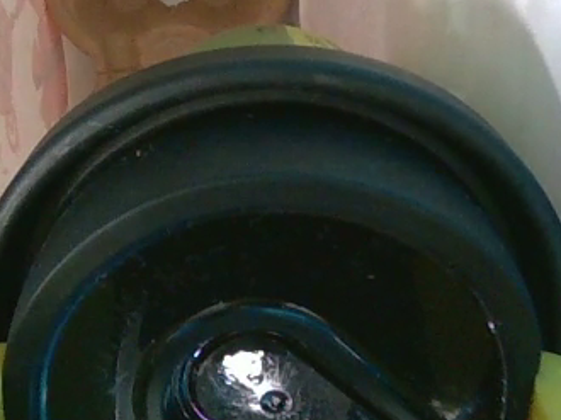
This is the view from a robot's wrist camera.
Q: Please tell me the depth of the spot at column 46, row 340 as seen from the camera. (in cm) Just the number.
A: 7.8
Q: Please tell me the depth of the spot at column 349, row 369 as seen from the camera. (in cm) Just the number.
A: 8.4
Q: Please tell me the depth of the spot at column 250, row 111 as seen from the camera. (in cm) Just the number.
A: 8.4
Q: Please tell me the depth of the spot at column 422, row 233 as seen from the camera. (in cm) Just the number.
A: 7.5
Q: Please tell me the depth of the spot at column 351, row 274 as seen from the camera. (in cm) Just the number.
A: 8.1
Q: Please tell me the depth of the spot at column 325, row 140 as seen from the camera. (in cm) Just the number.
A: 7.9
